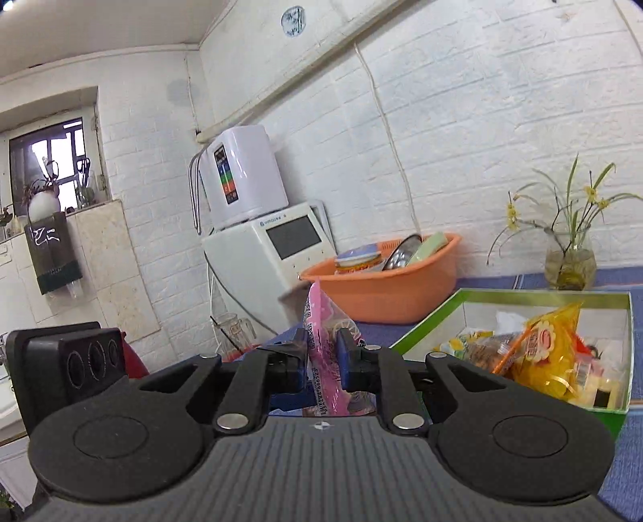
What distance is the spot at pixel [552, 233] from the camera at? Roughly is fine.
41 centimeters.
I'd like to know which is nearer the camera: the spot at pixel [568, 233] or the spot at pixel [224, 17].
The spot at pixel [568, 233].
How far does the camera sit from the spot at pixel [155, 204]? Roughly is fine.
101 centimeters.
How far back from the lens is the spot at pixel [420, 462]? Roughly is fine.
4 centimeters.
